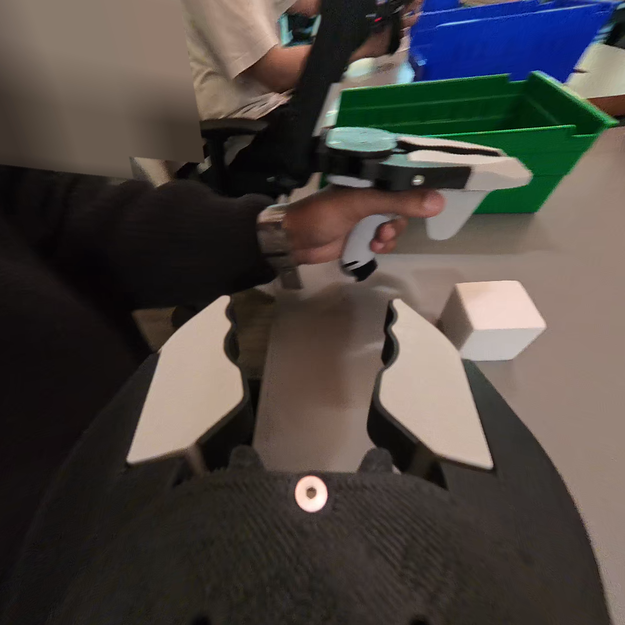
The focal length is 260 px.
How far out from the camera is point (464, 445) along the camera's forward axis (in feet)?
0.209

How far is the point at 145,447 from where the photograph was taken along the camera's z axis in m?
0.062

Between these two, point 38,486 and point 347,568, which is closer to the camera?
point 347,568

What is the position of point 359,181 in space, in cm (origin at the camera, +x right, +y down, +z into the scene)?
(3.2, -9.1, 18.2)

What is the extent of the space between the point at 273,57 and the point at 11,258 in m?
0.831

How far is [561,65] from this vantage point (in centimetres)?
48.8

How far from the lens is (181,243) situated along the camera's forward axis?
0.227 meters

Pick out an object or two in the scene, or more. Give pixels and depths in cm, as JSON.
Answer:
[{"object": "blue bin", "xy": [507, 40], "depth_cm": 46.5}, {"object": "white cube", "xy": [490, 318], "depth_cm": 19.5}, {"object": "seated person", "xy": [236, 61], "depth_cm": 67.9}, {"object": "green bin", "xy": [473, 135], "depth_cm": 27.3}]

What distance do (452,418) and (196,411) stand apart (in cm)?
6.8

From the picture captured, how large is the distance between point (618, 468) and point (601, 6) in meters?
0.732

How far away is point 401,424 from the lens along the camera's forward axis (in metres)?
0.068

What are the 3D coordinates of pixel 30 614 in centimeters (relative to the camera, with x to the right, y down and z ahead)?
(-4.3, 4.6, 4.0)

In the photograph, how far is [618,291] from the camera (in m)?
0.255

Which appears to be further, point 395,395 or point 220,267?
point 220,267

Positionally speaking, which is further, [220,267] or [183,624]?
[220,267]

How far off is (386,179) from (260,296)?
3.722 ft

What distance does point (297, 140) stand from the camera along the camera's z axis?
181mm

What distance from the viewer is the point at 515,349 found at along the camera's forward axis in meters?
0.210
